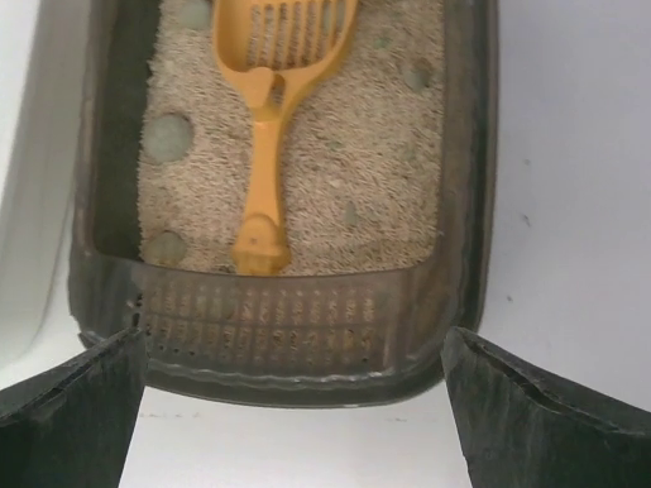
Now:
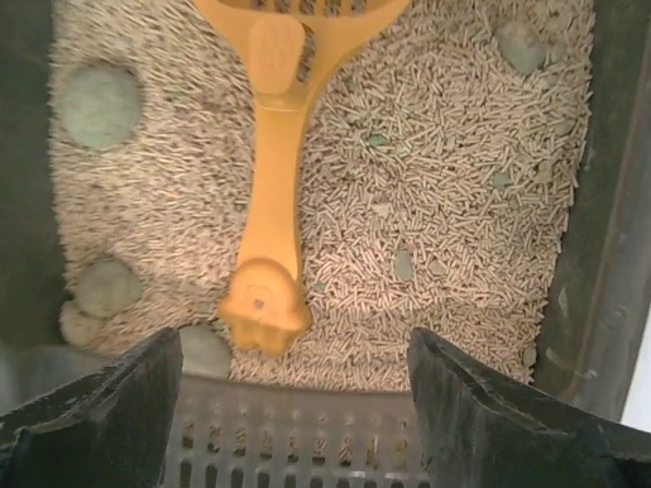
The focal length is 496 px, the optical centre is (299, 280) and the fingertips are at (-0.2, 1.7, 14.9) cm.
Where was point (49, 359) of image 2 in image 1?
[124, 266]
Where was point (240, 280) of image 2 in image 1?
[243, 228]
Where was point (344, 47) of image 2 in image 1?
[301, 82]
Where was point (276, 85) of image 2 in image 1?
[256, 103]
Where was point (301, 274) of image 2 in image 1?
[283, 226]
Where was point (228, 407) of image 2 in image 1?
[225, 290]
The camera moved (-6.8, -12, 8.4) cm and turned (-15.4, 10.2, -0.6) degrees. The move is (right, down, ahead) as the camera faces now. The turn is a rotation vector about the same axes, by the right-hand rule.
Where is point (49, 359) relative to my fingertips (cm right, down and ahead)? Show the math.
Same point in image 1: (124, 266)
Lens distortion: small
With the camera's turn undone = (124, 266) rotated by (15.4, -10.2, 0.6) degrees = (6, 118)
Shift in y = 118 - 359 = -241 px
Pixels from centre = 118 - 280 = -162 px
Depth = (focal length * move down - pixels from centre * move ahead) / shift = (496 * (-12) - (-162) * 8.4) / (-241) = (-5952 - (-1360.8)) / (-241) = -4591.2 / (-241) = 19.1 cm
Right of the camera = (x - centre x) * depth / focal length = (49 - 299) * 19.1 / 496 = -9.6 cm
Down from the camera = (y - centre y) * depth / focal length = (359 - 280) * 19.1 / 496 = 3.0 cm
Offset = (right, down, depth) - fingertips = (-9.6, 3.0, 19.1) - (-0.2, 1.7, 14.9) = (-9.4, 1.3, 4.2) cm
Would the fingertips close on that exact spot? no
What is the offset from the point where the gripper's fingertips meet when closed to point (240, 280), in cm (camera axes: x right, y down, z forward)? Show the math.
Same point in image 1: (243, 228)
Lens distortion: small
With the camera's turn undone = (243, 228) rotated by (15.4, -10.2, 0.6) degrees = (144, 79)
Shift in y = 79 - 280 = -201 px
Pixels from centre = 79 - 280 = -201 px
Depth = (focal length * move down - pixels from centre * move ahead) / shift = (496 * (-12) - (-201) * 8.4) / (-201) = (-5952 - (-1688.4)) / (-201) = -4263.6 / (-201) = 21.2 cm
Right of the camera = (x - centre x) * depth / focal length = (240 - 299) * 21.2 / 496 = -2.5 cm
Down from the camera = (y - centre y) * depth / focal length = (280 - 280) * 21.2 / 496 = 0.0 cm
Offset = (right, down, depth) - fingertips = (-2.5, 0.0, 21.2) - (-0.2, 1.7, 14.9) = (-2.3, -1.7, 6.3) cm
Would the fingertips close on that exact spot? no
